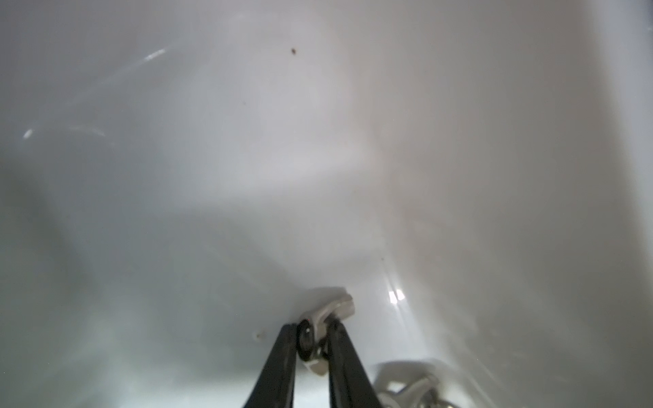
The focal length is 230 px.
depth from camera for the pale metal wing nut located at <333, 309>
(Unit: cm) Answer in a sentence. Relative to the camera, the pale metal wing nut located at <333, 309> sits at a depth of 9.1 centimeters.
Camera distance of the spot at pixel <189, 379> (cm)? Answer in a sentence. The z-distance from the camera to the spot at pixel <189, 379> is 9.8 centimeters.
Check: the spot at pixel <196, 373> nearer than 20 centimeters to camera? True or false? True.
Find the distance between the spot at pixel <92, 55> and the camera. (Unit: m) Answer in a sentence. In camera coordinates, the spot at pixel <92, 55> has a depth of 0.079 meters.
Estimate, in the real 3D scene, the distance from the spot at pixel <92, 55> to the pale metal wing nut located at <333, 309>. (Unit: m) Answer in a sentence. In the real scene, the spot at pixel <92, 55> and the pale metal wing nut located at <333, 309> are separated by 0.122 meters, point to point.
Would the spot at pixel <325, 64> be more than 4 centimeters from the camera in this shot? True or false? True.
